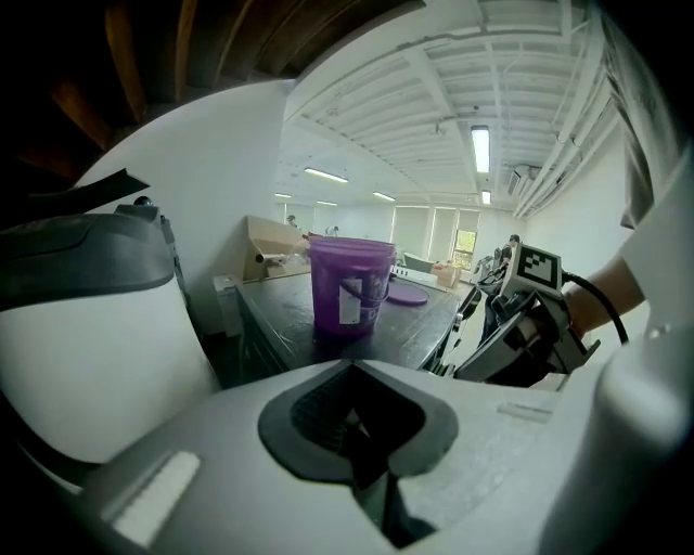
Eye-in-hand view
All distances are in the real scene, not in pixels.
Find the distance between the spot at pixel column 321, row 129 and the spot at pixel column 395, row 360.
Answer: approximately 2865 mm
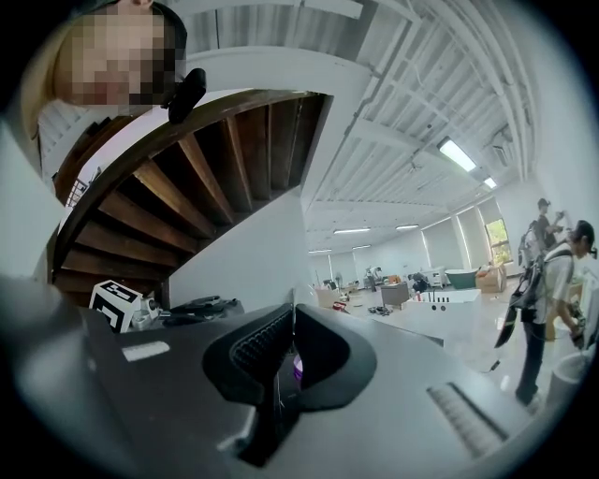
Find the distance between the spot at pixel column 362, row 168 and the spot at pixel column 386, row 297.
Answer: approximately 3837 mm
